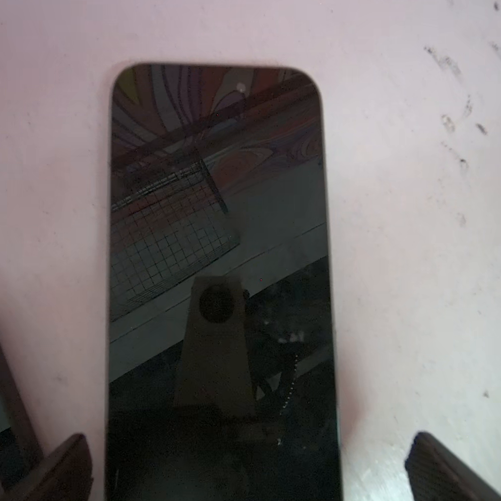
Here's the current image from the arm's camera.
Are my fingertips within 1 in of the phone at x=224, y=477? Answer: yep
